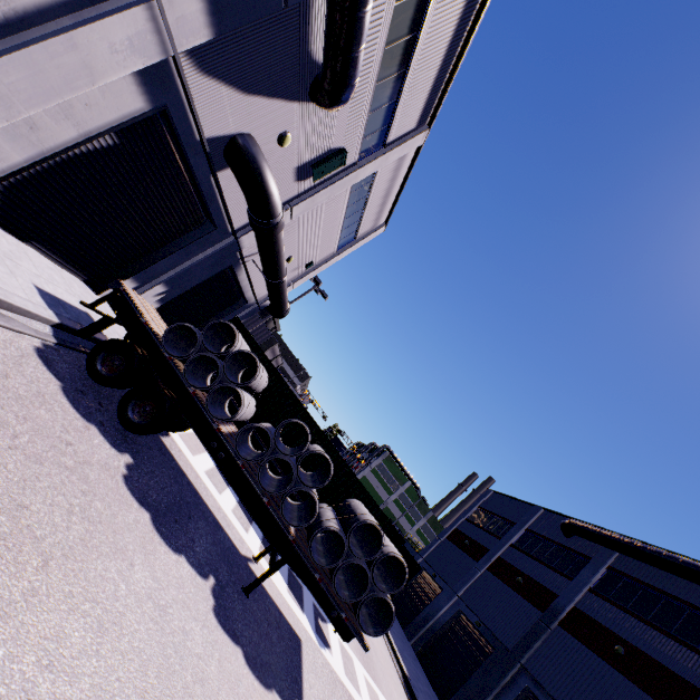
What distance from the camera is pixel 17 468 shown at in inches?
172

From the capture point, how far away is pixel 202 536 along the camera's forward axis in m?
7.71

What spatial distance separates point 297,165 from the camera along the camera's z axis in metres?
12.6

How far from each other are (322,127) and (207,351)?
833cm

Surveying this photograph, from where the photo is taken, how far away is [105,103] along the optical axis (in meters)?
6.99

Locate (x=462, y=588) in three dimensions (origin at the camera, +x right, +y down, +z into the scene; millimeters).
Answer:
(8750, 18590, 27594)

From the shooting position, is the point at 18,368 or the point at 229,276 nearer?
the point at 18,368

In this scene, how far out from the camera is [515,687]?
61.8 ft

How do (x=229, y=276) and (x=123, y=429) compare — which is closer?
(x=123, y=429)

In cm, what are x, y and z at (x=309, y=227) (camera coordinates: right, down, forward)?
(-195, -592, 1729)

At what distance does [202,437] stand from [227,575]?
9.84ft

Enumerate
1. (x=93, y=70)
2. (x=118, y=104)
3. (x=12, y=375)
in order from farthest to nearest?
(x=118, y=104) > (x=93, y=70) > (x=12, y=375)

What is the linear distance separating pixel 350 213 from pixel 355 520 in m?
15.8

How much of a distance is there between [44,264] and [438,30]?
1327 cm

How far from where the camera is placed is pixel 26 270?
7789 millimetres

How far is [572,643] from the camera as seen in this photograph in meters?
18.9

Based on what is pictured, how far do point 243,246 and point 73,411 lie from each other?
967 centimetres

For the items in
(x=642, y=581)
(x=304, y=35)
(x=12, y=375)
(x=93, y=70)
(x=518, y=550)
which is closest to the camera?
(x=12, y=375)

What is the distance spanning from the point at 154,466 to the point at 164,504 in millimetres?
1072

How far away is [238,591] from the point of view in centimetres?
753

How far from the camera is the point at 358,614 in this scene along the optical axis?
25.2 ft

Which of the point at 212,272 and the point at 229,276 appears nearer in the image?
the point at 212,272

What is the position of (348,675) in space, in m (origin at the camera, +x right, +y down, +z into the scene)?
(-0.04, 9.49, 10.31)
